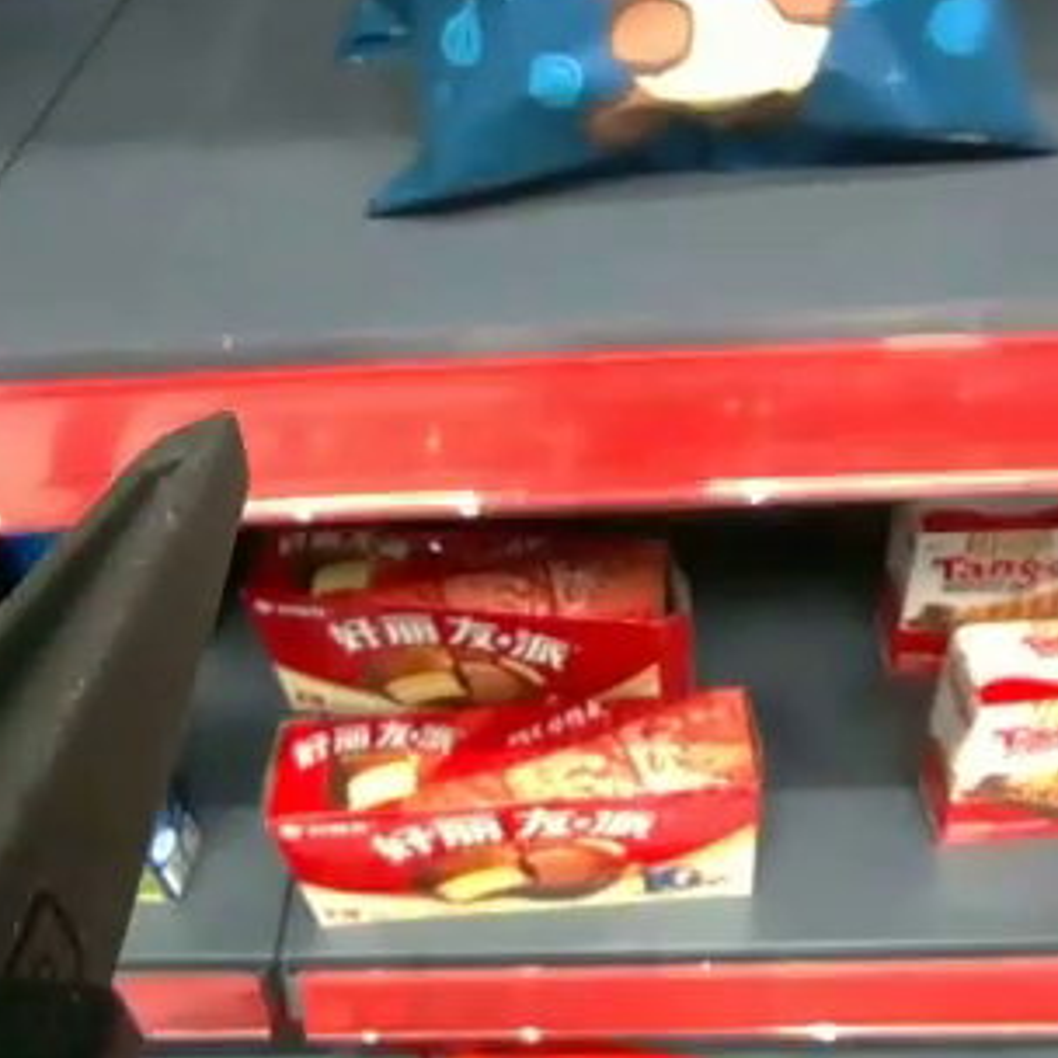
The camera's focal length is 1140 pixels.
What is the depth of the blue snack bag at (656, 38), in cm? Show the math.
Real size ~ 16.7 cm
Edge pixels: (415, 38), (1014, 38)
Size in the image = 1014 - 415 = 599 px
Depth = focal length * real size / size in the image = 1140 * 16.7 / 599 = 31.8 cm
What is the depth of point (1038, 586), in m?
0.65
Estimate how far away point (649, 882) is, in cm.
59.9
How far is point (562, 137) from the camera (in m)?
0.31
